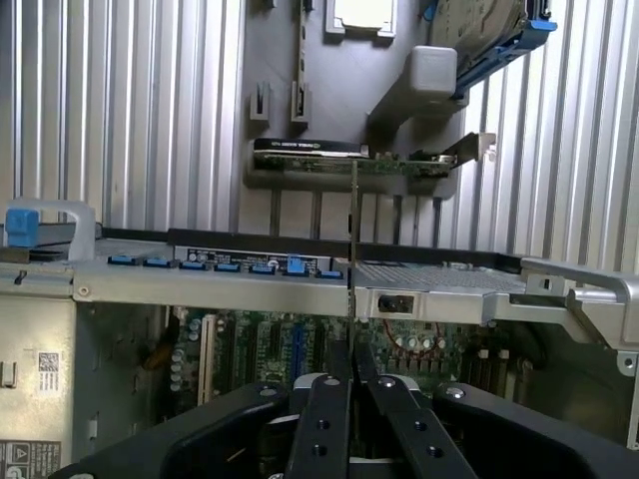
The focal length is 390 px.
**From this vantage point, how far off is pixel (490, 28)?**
26.0 cm

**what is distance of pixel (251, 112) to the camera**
34.5 cm

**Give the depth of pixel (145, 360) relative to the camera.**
32.7 cm

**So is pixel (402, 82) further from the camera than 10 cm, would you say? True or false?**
True

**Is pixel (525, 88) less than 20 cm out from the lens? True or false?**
False

